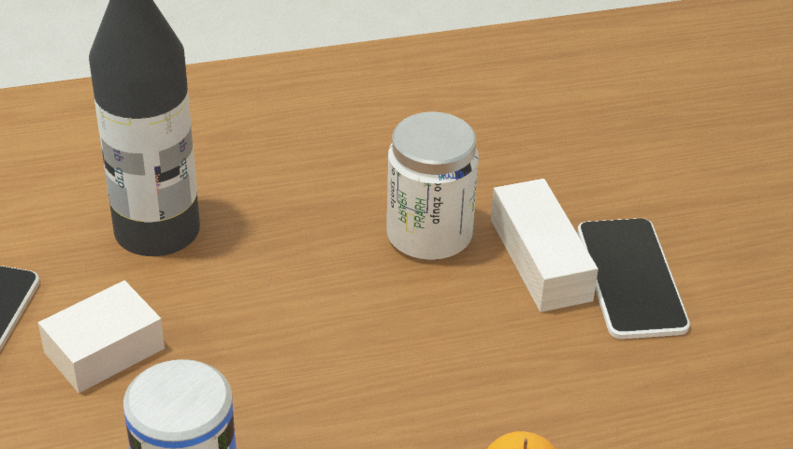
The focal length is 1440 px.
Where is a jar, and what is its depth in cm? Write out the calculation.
Position in the image: (431, 185)
Edge pixels: (430, 259), (434, 112)
Span in pixels = √((434 - 430)² + (259 - 112)²) = 147 px
Physical span ≈ 12.7 cm
Distance from the camera = focal length × physical span / span in pixels = 1440 × 12.7 / 147 = 124.4 cm
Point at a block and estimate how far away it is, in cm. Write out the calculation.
Position in the image: (101, 336)
Edge pixels: (51, 361), (153, 310)
Span in pixels = √((153 - 51)² + (361 - 310)²) = 114 px
Physical span ≈ 8.8 cm
Distance from the camera = focal length × physical span / span in pixels = 1440 × 8.8 / 114 = 111.2 cm
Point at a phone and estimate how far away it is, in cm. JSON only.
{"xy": [633, 279], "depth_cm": 123.1}
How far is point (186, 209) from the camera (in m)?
1.237
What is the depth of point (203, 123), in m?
1.393
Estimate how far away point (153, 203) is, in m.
1.212
